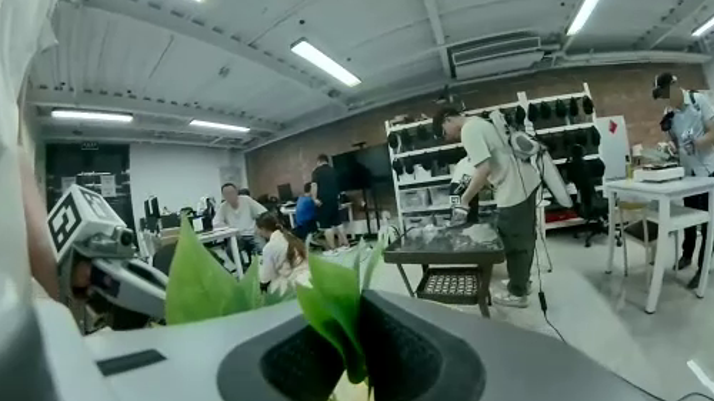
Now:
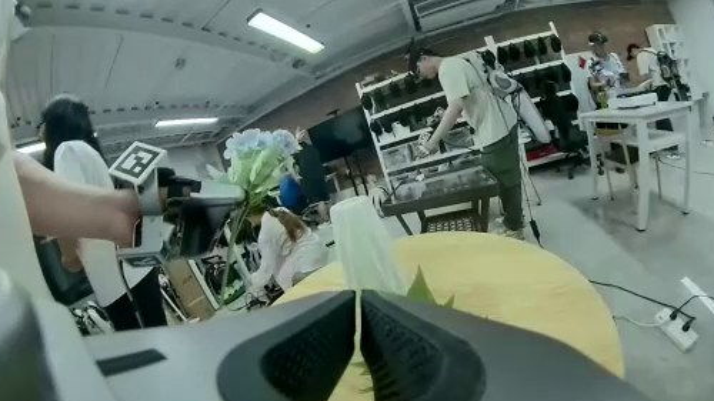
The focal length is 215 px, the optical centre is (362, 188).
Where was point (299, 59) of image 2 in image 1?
[335, 89]
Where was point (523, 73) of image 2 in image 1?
[552, 132]
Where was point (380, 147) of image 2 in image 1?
[399, 186]
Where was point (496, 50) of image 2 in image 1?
[527, 107]
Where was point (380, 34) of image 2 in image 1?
[416, 77]
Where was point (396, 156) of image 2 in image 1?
[413, 198]
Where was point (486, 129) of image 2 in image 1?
[504, 191]
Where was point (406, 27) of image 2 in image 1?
[441, 74]
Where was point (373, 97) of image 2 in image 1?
[400, 136]
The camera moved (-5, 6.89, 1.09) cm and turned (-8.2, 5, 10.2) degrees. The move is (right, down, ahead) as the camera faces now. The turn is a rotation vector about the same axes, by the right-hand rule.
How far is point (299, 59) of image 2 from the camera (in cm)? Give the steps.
Match in image 1: (335, 89)
Lens distortion: too large to triangulate
Depth: about 331.2 cm
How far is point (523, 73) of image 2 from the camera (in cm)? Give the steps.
Match in image 1: (552, 132)
Lens distortion: too large to triangulate
Depth: about 228.6 cm
